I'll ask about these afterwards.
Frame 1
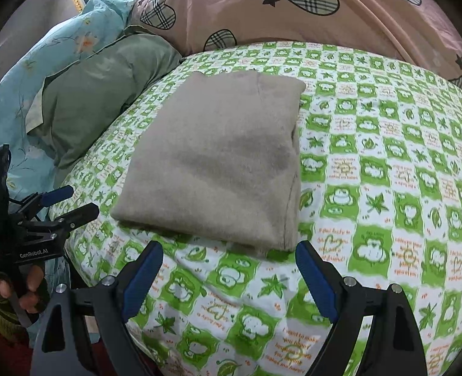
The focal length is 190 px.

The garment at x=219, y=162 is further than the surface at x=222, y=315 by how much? 2.0 inches farther.
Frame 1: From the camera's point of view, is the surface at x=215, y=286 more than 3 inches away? yes
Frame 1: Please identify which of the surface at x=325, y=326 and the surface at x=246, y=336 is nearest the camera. The surface at x=325, y=326, by the look of it.
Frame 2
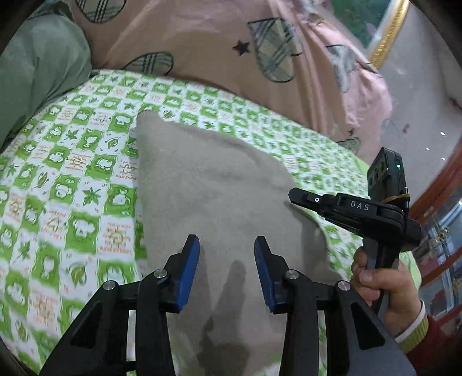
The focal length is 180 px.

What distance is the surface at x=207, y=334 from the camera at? Looks like 4.2 inches.
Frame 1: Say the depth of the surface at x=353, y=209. It's 6.2 inches away.
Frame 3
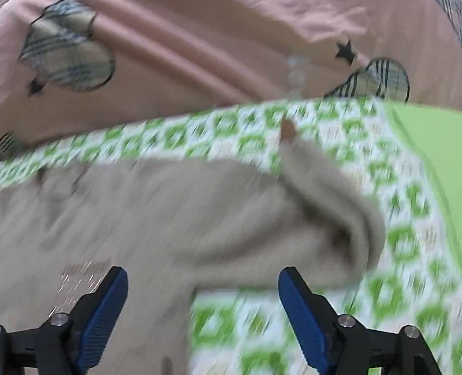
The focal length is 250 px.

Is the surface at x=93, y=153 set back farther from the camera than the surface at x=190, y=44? yes
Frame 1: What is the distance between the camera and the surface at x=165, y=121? About 9.9 inches from the camera.
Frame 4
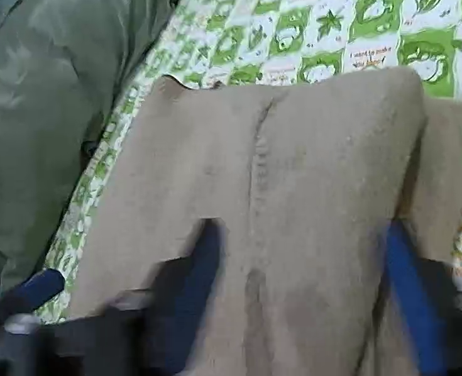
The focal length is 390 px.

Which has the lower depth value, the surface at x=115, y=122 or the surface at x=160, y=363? The surface at x=160, y=363, it seems.
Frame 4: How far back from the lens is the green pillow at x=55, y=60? 19.8 inches or so.
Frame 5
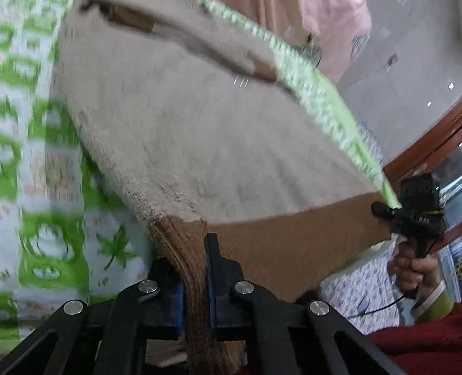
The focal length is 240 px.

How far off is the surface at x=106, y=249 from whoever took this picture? It's about 5.0 inches away.
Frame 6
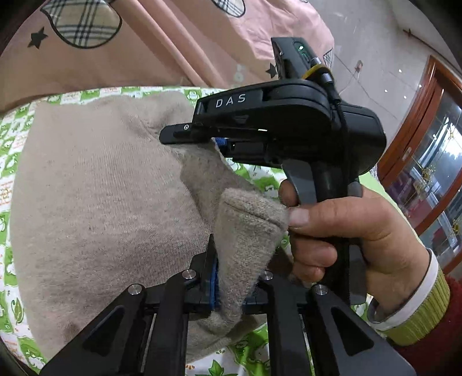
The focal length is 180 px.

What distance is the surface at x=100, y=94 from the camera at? I'd say 9.1 inches.
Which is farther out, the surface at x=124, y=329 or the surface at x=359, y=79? The surface at x=359, y=79 is deeper.
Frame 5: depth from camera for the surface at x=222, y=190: Depth: 9.0 inches.
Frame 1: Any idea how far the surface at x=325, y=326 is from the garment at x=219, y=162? My estimate is 7.3 inches.
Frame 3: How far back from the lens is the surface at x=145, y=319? About 9.0 inches.
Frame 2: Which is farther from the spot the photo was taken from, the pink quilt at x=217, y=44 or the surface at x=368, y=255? The pink quilt at x=217, y=44, it's more distant.
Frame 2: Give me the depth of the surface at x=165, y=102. Somewhere near 12.7 inches.
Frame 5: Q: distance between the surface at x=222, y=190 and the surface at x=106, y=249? About 4.9 inches, straight-line.
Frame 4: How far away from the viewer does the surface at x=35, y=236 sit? Around 21.1 inches.
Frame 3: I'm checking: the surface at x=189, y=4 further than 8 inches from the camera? yes
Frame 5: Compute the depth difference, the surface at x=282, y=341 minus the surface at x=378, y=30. Depth difference is -42.3 inches.
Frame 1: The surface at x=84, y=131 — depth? The depth is 16.3 inches.
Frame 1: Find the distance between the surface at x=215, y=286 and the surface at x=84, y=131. It's about 22.1 inches.
